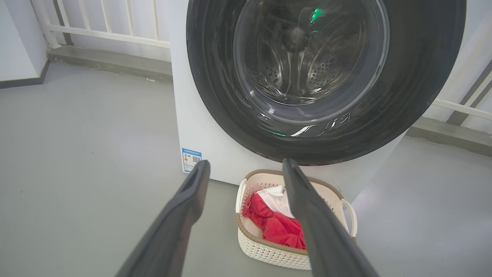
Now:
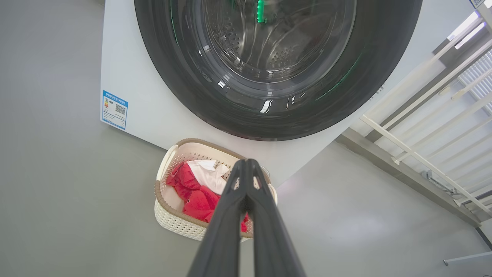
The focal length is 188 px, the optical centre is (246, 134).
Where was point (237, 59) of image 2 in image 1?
[278, 92]
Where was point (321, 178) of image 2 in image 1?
[404, 182]
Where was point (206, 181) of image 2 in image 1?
[278, 206]
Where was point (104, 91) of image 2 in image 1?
[183, 149]
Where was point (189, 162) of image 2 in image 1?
[258, 192]
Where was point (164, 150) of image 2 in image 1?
[236, 185]
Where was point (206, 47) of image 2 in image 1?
[251, 92]
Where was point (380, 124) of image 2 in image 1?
[460, 102]
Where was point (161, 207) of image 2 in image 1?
[244, 236]
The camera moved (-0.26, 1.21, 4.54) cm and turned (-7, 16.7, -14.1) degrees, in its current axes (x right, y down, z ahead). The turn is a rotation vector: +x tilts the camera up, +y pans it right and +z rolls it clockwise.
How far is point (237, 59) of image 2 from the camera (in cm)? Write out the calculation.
Match in image 1: (278, 92)
Lens distortion: small
Corrected for the turn = (278, 92) rotated by (7, -16.7, 14.1) degrees = (236, 71)
Parallax in y = 71 - 59 = 12 px
Pixels from centre = 71 - 134 = -63 px
Depth = (focal length * move down - pixels from centre * move ahead) / parallax = (188 * 1.21 - (-63) * 4.54) / 12 = (227.48 - (-286.02)) / 12 = 513.5 / 12 = 42.8 cm
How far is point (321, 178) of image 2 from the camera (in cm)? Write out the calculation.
Match in image 1: (404, 182)
Lens distortion: small
Corrected for the turn = (404, 182) rotated by (7, -16.7, 14.1) degrees = (314, 177)
Parallax in x = 314 - 321 = -7 px, too small to triangulate
Depth: about 95.9 cm
